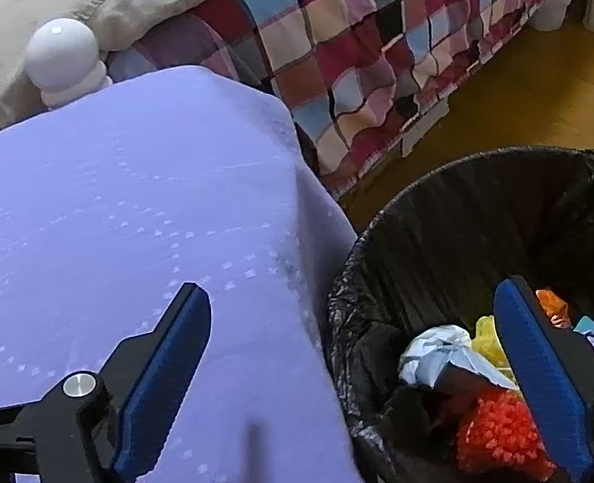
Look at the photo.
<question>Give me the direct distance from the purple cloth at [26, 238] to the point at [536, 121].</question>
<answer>1.228 m</answer>
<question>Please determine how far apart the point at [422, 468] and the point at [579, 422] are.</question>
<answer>0.159 m</answer>
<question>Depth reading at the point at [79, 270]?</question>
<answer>0.197 m</answer>
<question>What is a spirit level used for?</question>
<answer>It is used to check whether a surface is perfectly horizontal or vertical.</answer>
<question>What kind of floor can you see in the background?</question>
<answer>The floor looks like brown wood.</answer>
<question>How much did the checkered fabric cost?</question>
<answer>Can't tell from the photo</answer>
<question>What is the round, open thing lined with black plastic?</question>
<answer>A trash bin</answer>
